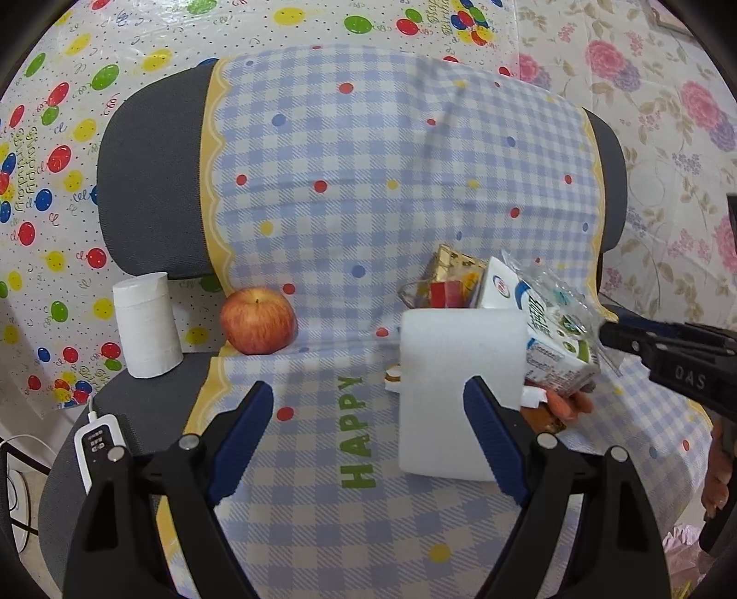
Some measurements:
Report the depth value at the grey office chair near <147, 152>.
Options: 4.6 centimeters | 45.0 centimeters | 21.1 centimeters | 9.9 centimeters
21.1 centimeters
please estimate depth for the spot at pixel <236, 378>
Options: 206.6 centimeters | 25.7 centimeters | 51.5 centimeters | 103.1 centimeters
25.7 centimeters
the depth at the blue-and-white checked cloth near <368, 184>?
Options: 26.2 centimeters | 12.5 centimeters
26.2 centimeters
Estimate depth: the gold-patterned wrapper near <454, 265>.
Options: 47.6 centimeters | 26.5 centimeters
26.5 centimeters
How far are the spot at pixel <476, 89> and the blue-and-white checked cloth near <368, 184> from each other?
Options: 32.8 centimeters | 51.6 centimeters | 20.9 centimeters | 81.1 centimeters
20.9 centimeters
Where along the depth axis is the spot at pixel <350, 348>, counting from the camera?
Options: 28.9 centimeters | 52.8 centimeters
28.9 centimeters
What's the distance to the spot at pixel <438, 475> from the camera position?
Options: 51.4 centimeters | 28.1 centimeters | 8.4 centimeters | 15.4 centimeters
15.4 centimeters
